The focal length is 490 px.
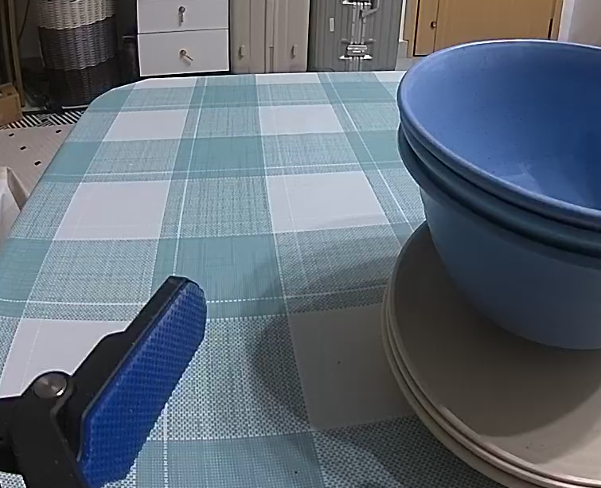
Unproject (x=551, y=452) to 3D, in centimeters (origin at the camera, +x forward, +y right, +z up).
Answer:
(18.9, 10.6, -10.2)

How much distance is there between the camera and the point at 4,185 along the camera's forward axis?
61.4cm

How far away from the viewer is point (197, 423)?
235mm

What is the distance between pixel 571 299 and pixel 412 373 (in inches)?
2.96

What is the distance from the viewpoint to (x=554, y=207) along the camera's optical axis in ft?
0.45

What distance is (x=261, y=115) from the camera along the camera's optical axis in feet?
1.84

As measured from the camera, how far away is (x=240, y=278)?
32.9cm

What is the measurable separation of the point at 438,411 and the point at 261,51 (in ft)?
6.77

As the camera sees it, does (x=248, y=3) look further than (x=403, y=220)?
Yes

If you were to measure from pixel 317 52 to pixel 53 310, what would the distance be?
2.00 m

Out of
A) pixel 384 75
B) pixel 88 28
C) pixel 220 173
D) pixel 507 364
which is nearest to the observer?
pixel 507 364

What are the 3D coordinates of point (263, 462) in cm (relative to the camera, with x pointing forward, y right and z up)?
(21.7, -2.2, -10.4)

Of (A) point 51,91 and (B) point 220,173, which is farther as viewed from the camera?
(A) point 51,91

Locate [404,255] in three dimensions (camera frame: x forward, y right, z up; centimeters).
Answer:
(26.3, 5.6, -0.7)

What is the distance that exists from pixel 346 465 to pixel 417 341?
71mm

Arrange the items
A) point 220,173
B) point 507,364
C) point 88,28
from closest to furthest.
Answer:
point 507,364
point 220,173
point 88,28

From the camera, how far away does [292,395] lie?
0.823 ft

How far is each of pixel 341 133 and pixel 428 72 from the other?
294mm

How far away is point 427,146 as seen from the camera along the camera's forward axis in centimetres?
17.4

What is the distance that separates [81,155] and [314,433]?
380mm

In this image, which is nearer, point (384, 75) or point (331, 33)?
point (384, 75)

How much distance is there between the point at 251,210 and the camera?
0.40m

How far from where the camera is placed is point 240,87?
64.0 centimetres
